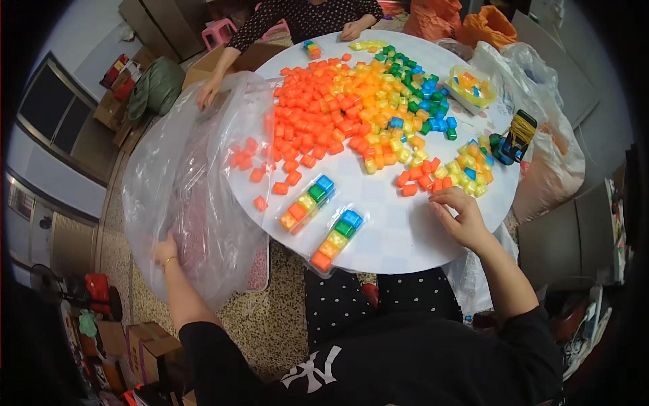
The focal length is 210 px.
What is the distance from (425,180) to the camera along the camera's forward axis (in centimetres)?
36.5

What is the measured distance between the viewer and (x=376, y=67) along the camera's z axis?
458mm

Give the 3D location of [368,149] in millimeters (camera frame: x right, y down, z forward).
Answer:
(87, -94, 387)

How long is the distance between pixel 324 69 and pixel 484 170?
1.573 feet

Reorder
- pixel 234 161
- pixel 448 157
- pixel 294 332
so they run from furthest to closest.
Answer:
1. pixel 294 332
2. pixel 234 161
3. pixel 448 157

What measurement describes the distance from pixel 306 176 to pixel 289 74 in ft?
1.162

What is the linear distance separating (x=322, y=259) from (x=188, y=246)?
0.437 metres

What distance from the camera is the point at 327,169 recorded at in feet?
1.353

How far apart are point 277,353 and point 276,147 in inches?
37.82

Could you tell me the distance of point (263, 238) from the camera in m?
0.468

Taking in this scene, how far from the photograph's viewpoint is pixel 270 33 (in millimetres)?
1799

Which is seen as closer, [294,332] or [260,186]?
[260,186]

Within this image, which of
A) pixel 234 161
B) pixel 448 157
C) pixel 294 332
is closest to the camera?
pixel 448 157

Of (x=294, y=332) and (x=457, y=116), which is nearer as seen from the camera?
(x=457, y=116)

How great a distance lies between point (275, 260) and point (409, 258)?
769 mm

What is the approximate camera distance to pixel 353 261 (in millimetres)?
344

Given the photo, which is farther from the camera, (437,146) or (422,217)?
(437,146)

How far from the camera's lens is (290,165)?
41.6 cm

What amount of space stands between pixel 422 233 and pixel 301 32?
2.793 ft

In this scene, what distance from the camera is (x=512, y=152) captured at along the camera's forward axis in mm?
314

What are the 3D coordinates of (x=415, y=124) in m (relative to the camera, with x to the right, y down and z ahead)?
(0.200, -0.160, 0.398)

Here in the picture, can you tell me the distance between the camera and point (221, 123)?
50.4cm

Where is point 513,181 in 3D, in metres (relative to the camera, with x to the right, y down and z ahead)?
(0.462, -0.041, 0.343)
